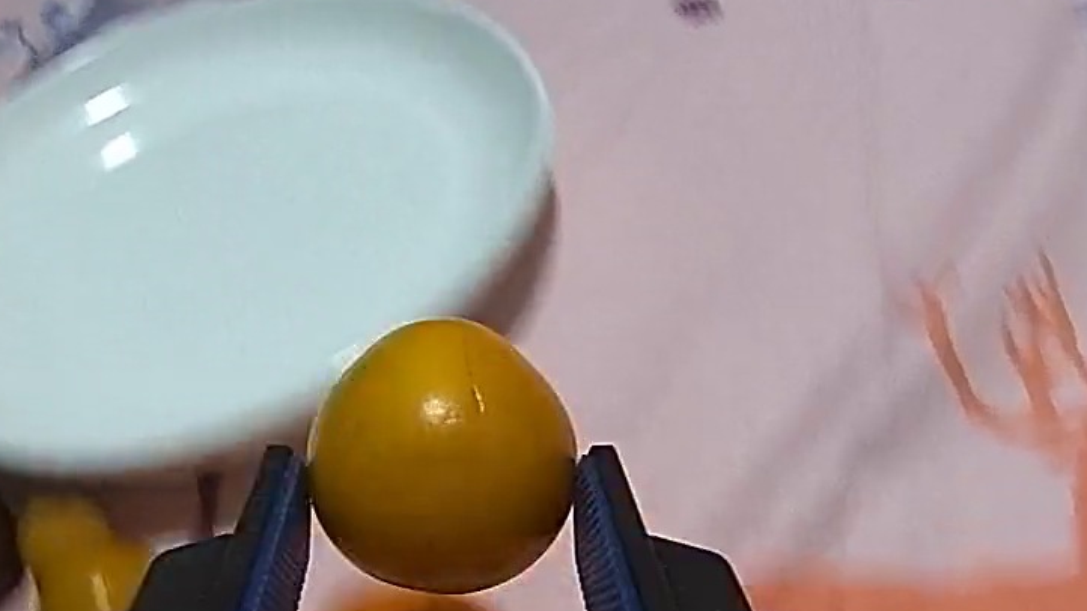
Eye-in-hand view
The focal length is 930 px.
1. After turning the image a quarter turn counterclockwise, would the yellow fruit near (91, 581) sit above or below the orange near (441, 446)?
below
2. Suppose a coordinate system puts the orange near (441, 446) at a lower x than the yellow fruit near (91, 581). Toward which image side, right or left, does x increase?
left
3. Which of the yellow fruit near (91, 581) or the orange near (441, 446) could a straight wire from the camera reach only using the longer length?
the yellow fruit
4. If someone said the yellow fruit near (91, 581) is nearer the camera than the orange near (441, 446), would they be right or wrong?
wrong
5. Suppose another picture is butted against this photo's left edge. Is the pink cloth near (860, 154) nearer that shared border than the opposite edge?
no
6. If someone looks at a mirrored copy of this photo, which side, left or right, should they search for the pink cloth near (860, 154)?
left
